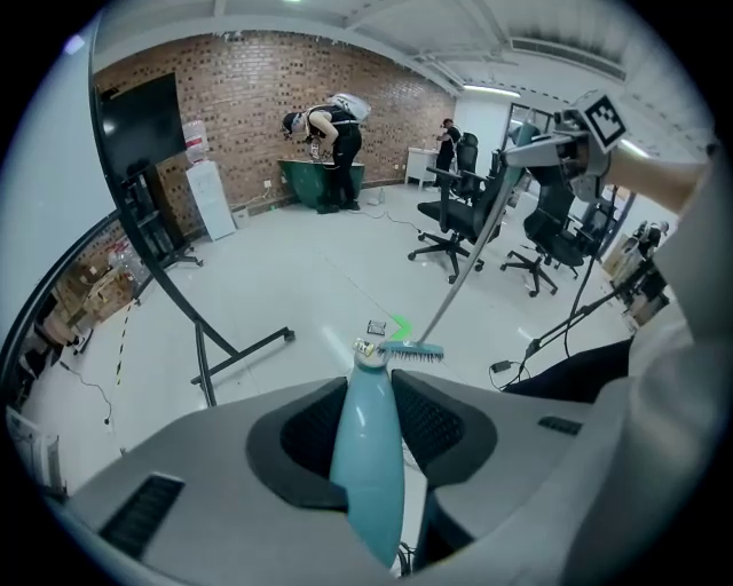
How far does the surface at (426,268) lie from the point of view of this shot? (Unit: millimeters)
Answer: about 1295 millimeters
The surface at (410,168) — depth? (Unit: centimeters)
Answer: about 311.7 centimeters
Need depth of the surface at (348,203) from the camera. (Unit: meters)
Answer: about 2.022 meters
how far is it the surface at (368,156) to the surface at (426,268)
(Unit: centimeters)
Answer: about 241.9 centimeters
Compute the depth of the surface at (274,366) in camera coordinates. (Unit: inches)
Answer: about 28.4 inches
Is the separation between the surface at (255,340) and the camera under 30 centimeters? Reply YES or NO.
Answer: NO
